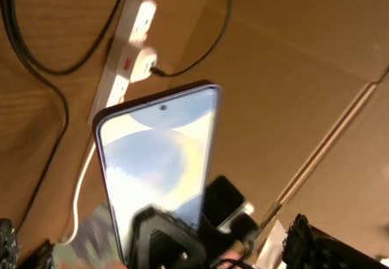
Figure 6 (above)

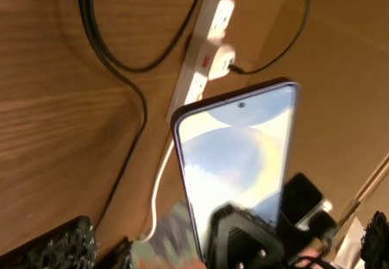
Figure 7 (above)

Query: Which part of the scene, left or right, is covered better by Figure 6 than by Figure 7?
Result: Right
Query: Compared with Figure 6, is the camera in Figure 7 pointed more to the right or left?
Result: Left
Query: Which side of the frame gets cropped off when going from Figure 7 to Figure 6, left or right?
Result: Left
